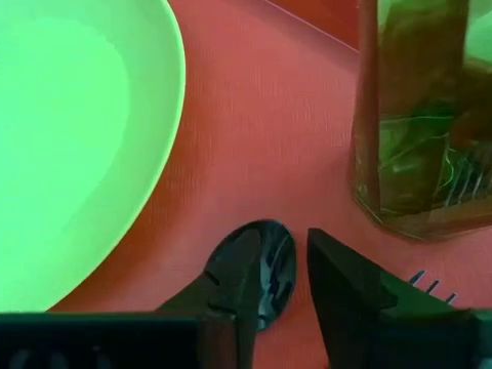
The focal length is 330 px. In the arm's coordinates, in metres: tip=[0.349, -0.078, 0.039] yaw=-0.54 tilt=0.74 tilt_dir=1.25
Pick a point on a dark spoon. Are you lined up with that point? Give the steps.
Dark spoon: at (270, 260)
Where the gripper would land, going straight down: (297, 257)
Error right in the picture ≈ -0.011 m
Error up in the picture ≈ -0.002 m
Picture right, in the arm's axes = (cos(yaw), sin(yaw)) = (cos(-0.54), sin(-0.54)) = (0.858, -0.514)
Picture up, in the arm's axes = (-sin(yaw), cos(yaw)) = (0.514, 0.858)
Move = error right * picture right + error up * picture up = -0.011 * (0.858, -0.514) + (-0.002) * (0.514, 0.858) = (-0.010, 0.004) m
Goal = tip + move = (0.349, -0.078) + (-0.010, 0.004) = (0.339, -0.074) m
Distance to move = sqrt((-0.010)^2 + 0.004^2) = 0.011 m
Lined up (within 0.02 m)? 0.011 < 0.02, so yes
